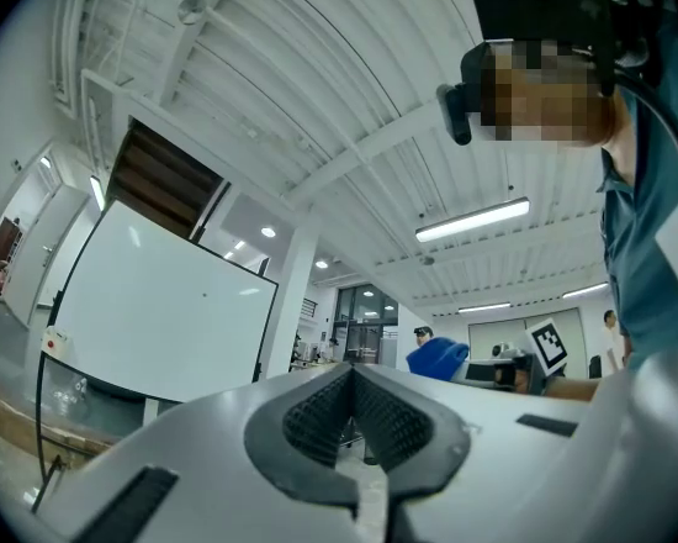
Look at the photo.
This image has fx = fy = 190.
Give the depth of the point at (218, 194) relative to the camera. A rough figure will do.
1.9 meters.
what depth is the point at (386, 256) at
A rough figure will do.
3.0 meters.
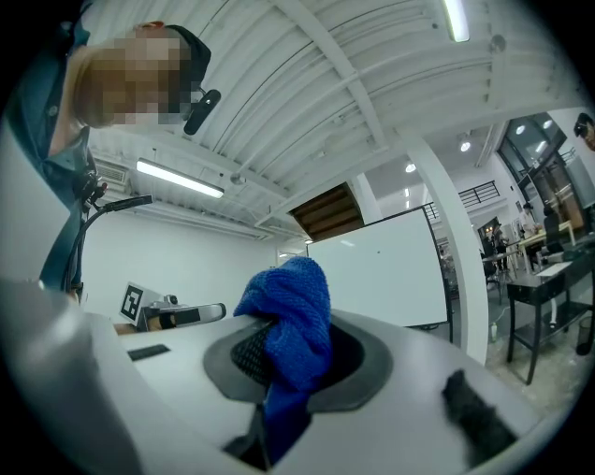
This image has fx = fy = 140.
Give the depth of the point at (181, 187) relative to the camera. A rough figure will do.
1.9 meters.
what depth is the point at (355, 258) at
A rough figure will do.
1.2 meters.
